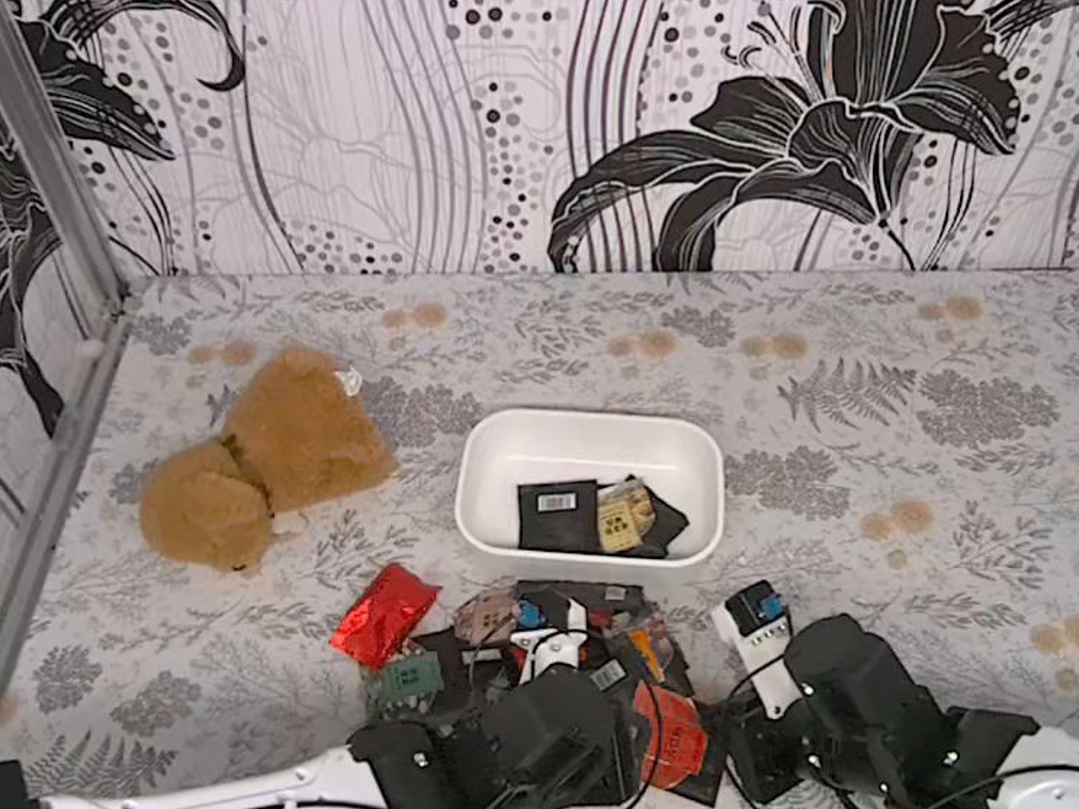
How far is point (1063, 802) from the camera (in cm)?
57.2
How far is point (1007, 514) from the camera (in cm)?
104.2
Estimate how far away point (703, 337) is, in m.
1.186
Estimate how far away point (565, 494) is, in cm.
103.4
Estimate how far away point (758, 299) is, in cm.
122.2
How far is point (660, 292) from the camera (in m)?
1.236
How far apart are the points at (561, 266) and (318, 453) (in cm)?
41.2
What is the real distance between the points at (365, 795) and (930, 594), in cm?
61.2
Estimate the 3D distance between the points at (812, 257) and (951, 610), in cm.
45.8
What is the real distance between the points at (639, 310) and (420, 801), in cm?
72.1
